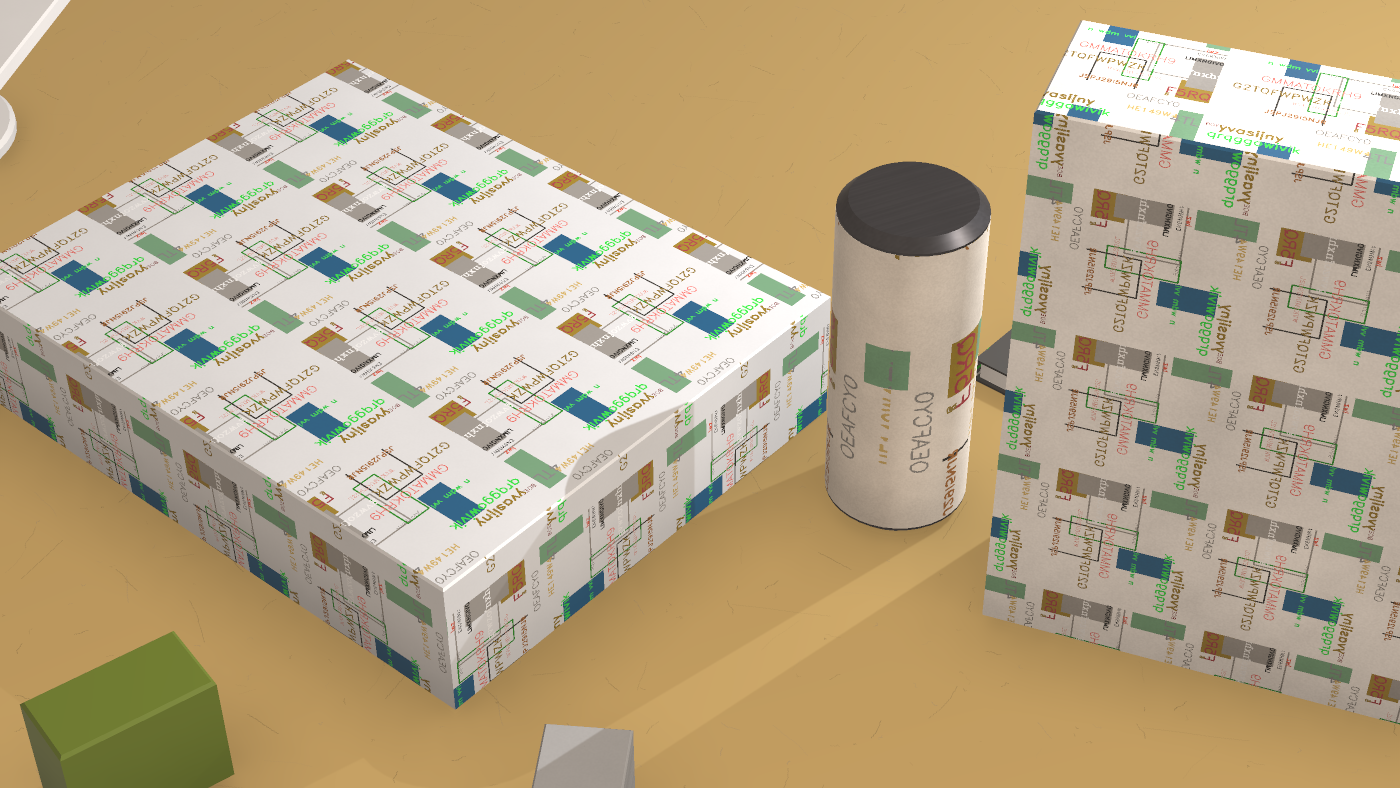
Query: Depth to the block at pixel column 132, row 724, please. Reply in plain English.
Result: The depth at the block at pixel column 132, row 724 is 73.4cm.
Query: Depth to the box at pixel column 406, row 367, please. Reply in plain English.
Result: The depth at the box at pixel column 406, row 367 is 85.0cm.
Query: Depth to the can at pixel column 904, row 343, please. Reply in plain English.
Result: The depth at the can at pixel column 904, row 343 is 80.4cm.
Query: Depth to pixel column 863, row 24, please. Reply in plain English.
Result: The depth at pixel column 863, row 24 is 114.4cm.
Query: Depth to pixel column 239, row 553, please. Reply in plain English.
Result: The depth at pixel column 239, row 553 is 84.8cm.
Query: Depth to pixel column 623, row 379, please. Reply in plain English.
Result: The depth at pixel column 623, row 379 is 84.4cm.
